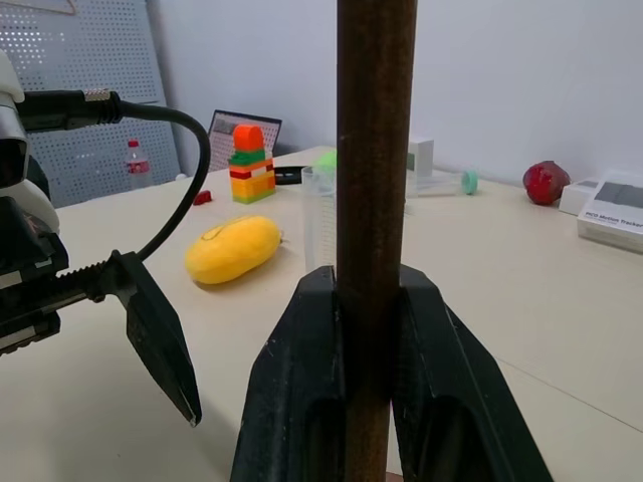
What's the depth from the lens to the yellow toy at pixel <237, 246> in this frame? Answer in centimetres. 38.0 cm.
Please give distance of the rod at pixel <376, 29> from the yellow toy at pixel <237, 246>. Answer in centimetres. 33.2 cm.
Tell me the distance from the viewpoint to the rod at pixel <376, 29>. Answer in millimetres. 63 mm.
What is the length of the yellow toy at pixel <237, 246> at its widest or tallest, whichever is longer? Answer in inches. 4.0 in.
